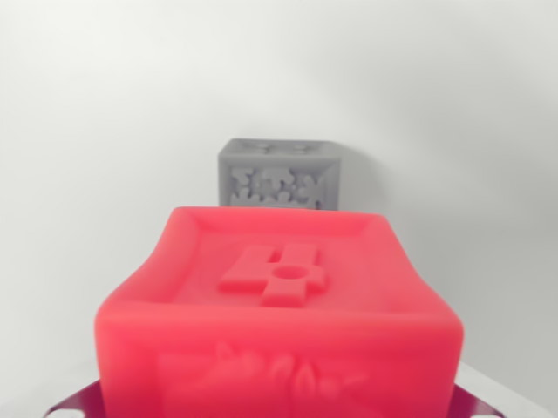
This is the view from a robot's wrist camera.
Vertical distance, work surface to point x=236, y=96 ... 0.0 centimetres
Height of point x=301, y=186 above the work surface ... 4.9 centimetres
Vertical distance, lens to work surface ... 24.6 centimetres
